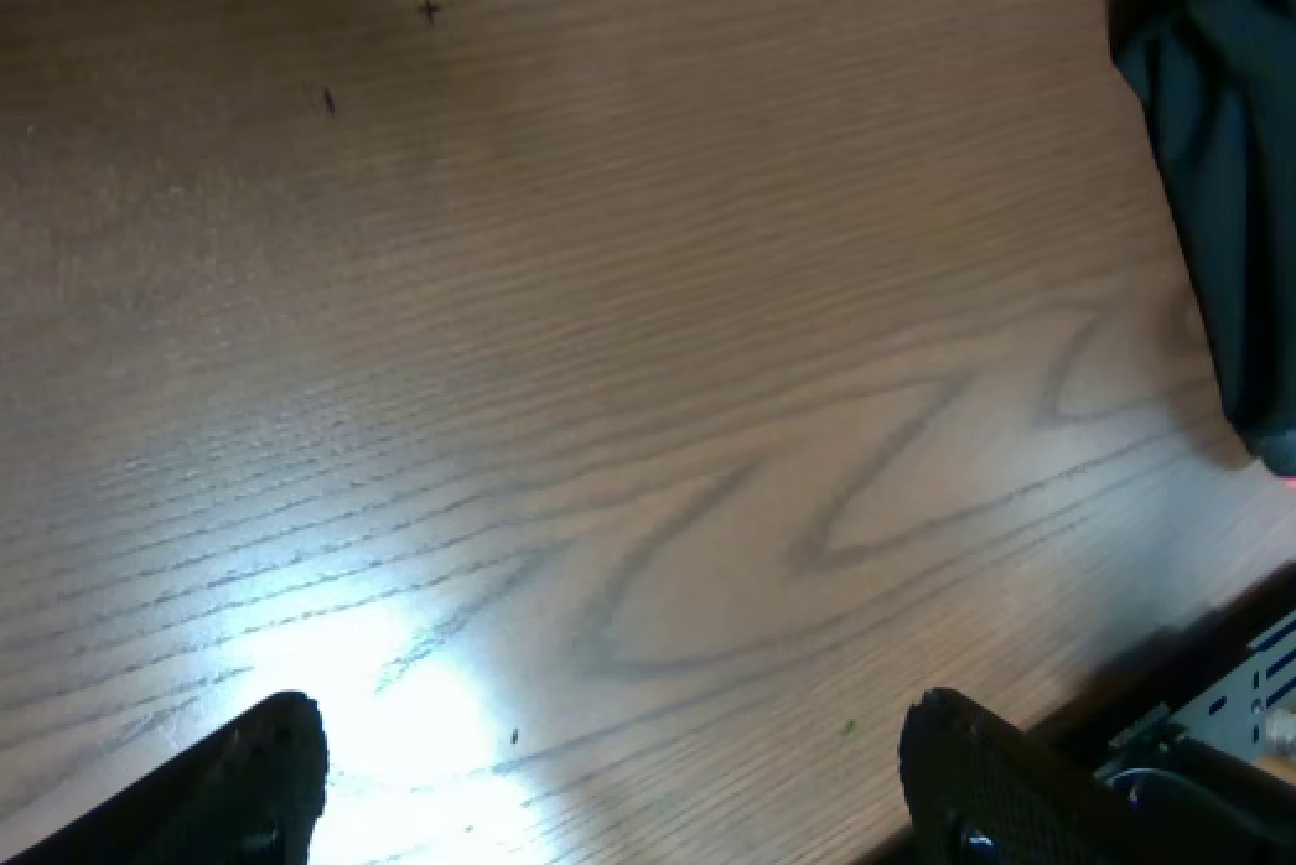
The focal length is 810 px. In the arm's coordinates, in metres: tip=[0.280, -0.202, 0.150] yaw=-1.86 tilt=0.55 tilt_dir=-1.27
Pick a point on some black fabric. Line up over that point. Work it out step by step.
Black fabric: pixel (1265, 78)
Going straight down, the gripper lands at: (367, 481)
Offset right in the picture ≈ 0.381 m
Offset up in the picture ≈ 0.154 m
Picture right, in the arm's axes = (cos(yaw), sin(yaw)) = (cos(-1.86), sin(-1.86)) = (-0.285, -0.958)
Picture up, in the arm's axes = (-sin(yaw), cos(yaw)) = (0.958, -0.285)
Move = offset right × picture right + offset up × picture up = 0.381 × (-0.285, -0.958) + 0.154 × (0.958, -0.285) = (0.039, -0.409) m
Goal = tip + move = (0.280, -0.202) + (0.039, -0.409) = (0.319, -0.611) m
Length of the move = √(0.039² + (-0.409)²) = 0.411 m
Lined up before the move (within 0.02 m)? 0.411 ≥ 0.02, so no
